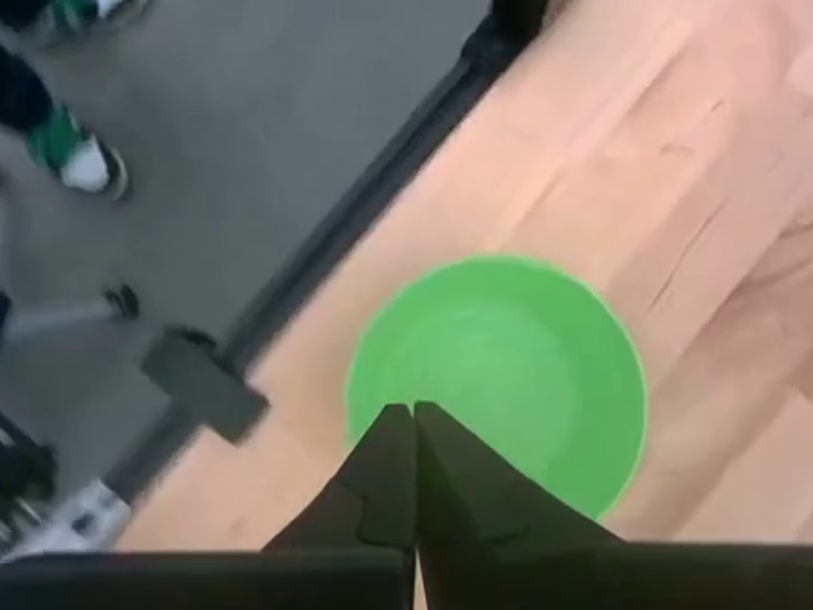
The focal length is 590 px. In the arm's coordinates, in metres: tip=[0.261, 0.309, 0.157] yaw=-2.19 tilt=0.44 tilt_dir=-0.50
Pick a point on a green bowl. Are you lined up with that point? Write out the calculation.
Green bowl: pixel (494, 341)
Spot straight below the gripper: (396, 393)
Offset right in the picture ≈ 0.046 m
Offset up in the picture ≈ 0.024 m
Picture right, in the arm's axes = (cos(yaw), sin(yaw)) = (cos(-2.19), sin(-2.19)) = (-0.580, -0.814)
Picture up, in the arm's axes = (-sin(yaw), cos(yaw)) = (0.814, -0.580)
Move = offset right × picture right + offset up × picture up = 0.046 × (-0.580, -0.814) + 0.024 × (0.814, -0.580) = (-0.007, -0.051) m
Goal = tip + move = (0.261, 0.309) + (-0.007, -0.051) = (0.254, 0.258) m
Length of the move = √((-0.007)² + (-0.051)²) = 0.051 m
Lined up (within 0.02 m)? 0.051 ≥ 0.02, so no
